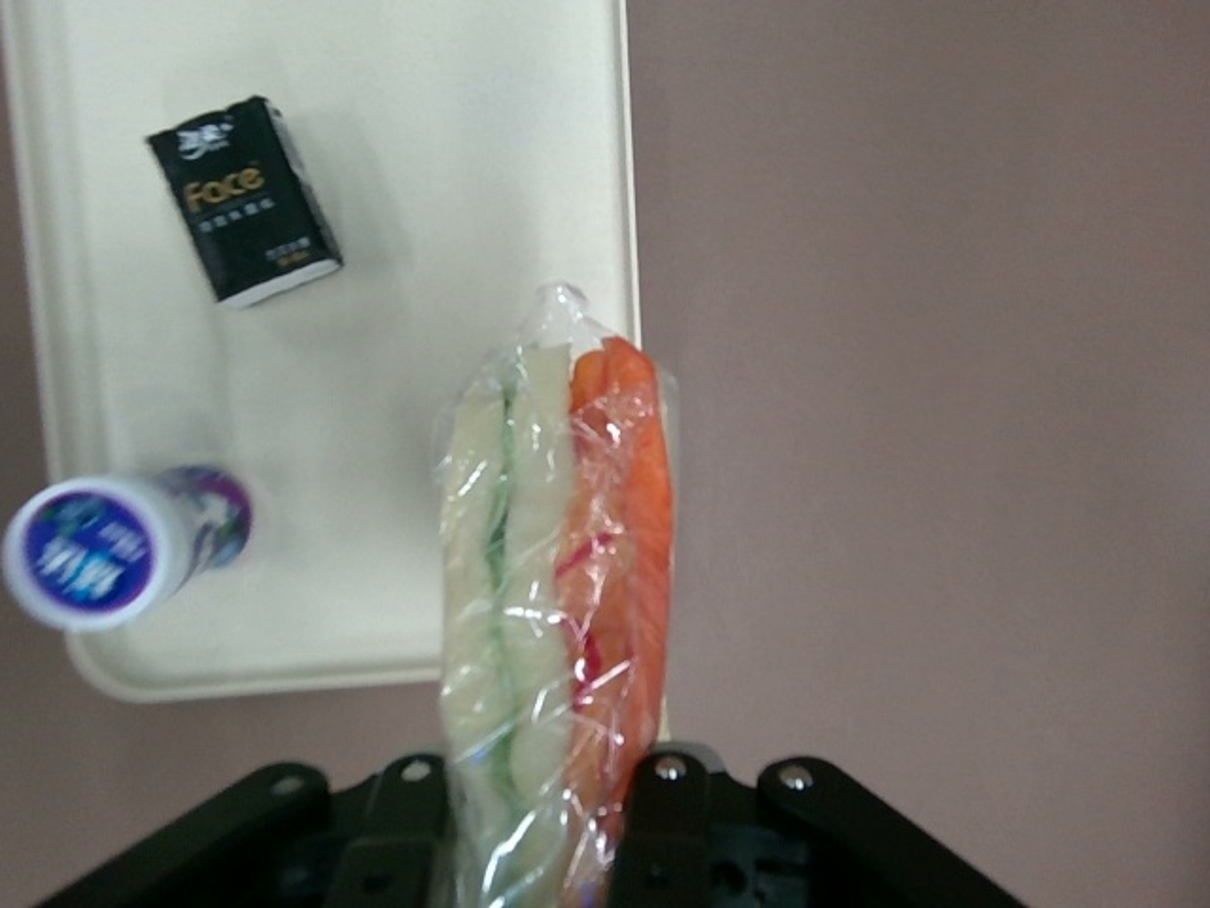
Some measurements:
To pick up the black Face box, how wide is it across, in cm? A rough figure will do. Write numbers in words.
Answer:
Five centimetres
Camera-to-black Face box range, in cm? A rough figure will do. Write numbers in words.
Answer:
Thirty centimetres
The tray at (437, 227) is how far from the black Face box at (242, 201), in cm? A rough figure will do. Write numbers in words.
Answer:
Eight centimetres
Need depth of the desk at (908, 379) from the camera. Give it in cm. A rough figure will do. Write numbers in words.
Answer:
Thirty-seven centimetres
